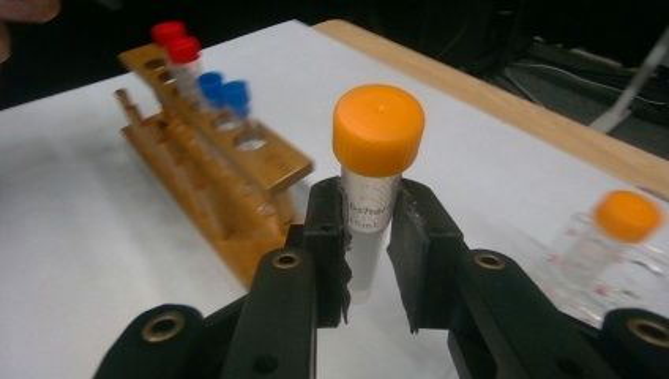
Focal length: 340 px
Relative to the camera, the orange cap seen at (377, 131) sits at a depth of 61mm.
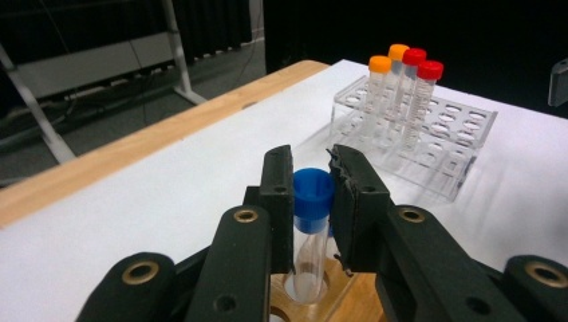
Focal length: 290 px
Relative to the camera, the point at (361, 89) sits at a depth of 356mm.
